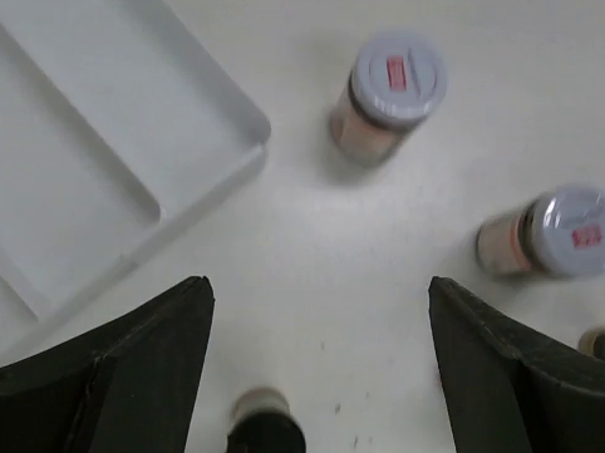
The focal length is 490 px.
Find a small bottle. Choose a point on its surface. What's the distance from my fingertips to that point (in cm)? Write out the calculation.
Where the fingertips would meet: pixel (319, 286), depth ≈ 14.9 cm
Small bottle: pixel (394, 88), depth ≈ 30.7 cm
Forward = object depth − fingertip depth = 30.7 − 14.9 = 15.8 cm
Right of the fingertips ≈ 4.1 cm
Down from the fingertips ≈ -10.7 cm
Distance = √(forward² + right² + down²) = √(15.8² + 4.1² + (-10.7)²) = 19.5 cm
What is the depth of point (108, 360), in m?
0.08
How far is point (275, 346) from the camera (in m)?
0.36
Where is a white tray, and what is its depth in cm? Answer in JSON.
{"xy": [91, 128], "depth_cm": 35.8}
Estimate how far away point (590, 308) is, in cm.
40.8
